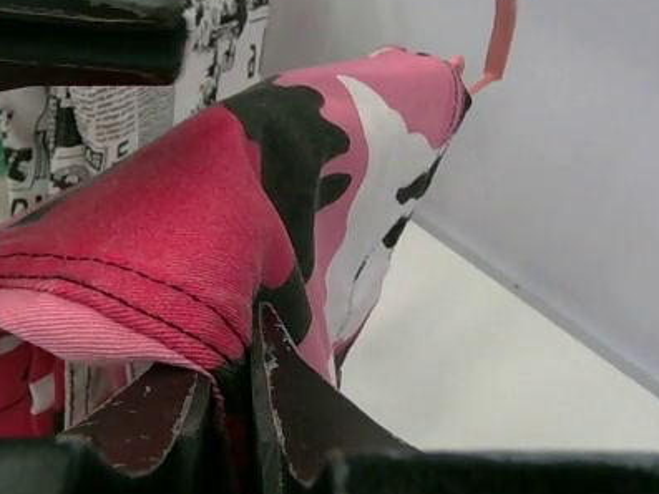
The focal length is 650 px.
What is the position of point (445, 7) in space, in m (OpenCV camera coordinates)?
(0.111, -0.231, 0.637)

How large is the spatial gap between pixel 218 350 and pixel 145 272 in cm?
2.0

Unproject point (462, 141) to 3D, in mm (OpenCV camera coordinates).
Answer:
(136, -110, 696)

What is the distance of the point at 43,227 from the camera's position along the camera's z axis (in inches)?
5.04

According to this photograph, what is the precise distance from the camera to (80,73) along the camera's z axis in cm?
10.7

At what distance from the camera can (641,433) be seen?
603 millimetres

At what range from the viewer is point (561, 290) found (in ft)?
2.284

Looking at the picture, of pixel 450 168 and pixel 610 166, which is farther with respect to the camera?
pixel 450 168

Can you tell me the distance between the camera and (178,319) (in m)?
0.113

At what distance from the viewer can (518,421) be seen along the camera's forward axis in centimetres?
58.5

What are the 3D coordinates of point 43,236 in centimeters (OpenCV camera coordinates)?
(-5.7, -0.2, 12.5)

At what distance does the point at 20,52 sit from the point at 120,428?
0.218 feet

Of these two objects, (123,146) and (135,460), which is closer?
(135,460)

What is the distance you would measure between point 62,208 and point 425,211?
65.2 cm

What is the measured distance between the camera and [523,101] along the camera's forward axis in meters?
0.631

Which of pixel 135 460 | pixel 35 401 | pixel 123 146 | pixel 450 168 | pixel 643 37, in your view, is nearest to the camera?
pixel 135 460

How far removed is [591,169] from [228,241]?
1.812 ft

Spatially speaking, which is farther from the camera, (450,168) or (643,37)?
(450,168)

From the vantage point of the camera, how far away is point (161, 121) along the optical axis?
47.9 cm

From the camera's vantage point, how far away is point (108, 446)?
0.073 metres

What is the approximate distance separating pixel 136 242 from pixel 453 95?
21.3cm

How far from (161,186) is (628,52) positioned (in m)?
0.517

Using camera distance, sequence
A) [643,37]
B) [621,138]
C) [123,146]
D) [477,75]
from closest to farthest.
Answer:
[123,146]
[643,37]
[621,138]
[477,75]
